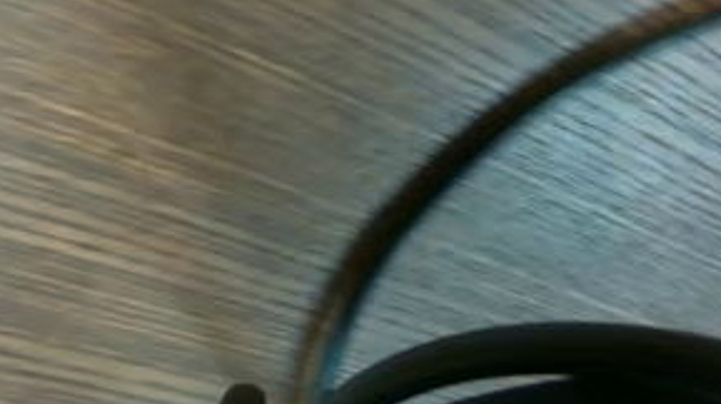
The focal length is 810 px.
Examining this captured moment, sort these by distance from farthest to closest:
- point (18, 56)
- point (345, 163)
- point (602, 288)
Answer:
point (602, 288) → point (345, 163) → point (18, 56)

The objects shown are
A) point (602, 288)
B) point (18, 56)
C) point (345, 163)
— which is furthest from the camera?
point (602, 288)

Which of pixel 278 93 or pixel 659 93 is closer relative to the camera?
pixel 278 93

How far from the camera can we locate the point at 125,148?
0.338 ft

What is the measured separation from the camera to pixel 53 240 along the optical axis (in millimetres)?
106

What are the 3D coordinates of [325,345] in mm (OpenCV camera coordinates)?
(-6, 22, 129)

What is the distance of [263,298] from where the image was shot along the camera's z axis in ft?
0.396

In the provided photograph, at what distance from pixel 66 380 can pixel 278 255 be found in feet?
0.117

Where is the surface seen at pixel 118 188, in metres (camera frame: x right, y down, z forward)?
(-0.032, -0.002, 0.105)

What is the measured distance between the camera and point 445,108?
0.379ft

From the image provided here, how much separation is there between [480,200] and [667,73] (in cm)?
3.4

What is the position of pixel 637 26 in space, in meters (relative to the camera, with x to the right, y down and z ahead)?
(0.040, -0.026, 0.120)

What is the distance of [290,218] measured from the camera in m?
0.116

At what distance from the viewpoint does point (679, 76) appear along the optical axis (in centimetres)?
12.7

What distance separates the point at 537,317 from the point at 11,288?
0.084 m

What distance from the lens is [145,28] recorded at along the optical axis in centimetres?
9.6

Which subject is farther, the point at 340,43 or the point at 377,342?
the point at 377,342

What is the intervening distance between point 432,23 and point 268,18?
0.075 ft

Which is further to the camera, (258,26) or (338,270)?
(338,270)

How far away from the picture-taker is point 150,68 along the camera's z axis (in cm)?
9.9

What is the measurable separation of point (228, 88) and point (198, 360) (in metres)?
0.043

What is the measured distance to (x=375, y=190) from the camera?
0.118 metres
